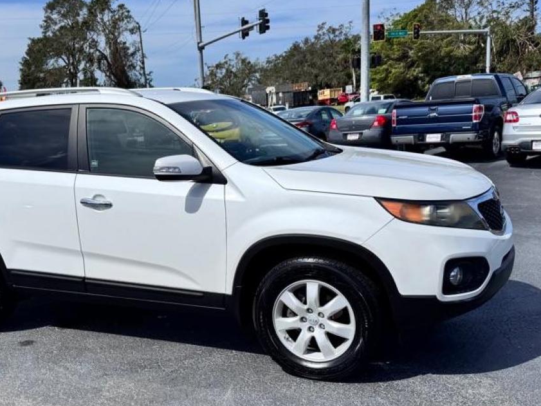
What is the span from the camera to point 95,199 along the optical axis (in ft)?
14.5

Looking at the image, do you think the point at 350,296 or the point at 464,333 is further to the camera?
the point at 464,333

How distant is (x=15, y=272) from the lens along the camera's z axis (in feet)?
15.7

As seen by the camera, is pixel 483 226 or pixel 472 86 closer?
pixel 483 226

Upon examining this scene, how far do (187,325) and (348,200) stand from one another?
1926 millimetres

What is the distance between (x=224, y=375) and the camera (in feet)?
13.7

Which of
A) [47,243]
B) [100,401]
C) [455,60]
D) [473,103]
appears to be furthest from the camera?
[455,60]

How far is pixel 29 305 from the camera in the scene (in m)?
5.86

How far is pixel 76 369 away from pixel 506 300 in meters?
3.45

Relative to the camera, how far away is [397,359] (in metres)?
4.42

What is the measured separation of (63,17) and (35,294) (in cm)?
5841

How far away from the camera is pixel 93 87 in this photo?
4862 millimetres

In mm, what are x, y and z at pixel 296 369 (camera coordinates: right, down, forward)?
(158, 1025, 4081)

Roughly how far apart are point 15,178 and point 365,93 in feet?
66.5

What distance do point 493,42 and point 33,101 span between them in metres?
64.1

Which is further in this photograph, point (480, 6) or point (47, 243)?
point (480, 6)

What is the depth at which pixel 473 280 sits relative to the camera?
3.95 meters

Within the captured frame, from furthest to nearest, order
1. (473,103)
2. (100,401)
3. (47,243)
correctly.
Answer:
(473,103), (47,243), (100,401)

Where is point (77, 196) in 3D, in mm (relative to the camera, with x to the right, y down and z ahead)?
(-1328, -48, 4475)

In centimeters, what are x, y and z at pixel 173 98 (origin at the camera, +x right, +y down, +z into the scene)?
(-70, -74, 475)

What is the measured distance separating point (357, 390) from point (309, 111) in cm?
1690

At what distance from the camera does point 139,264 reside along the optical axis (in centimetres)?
438

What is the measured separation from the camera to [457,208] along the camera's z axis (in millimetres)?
3981
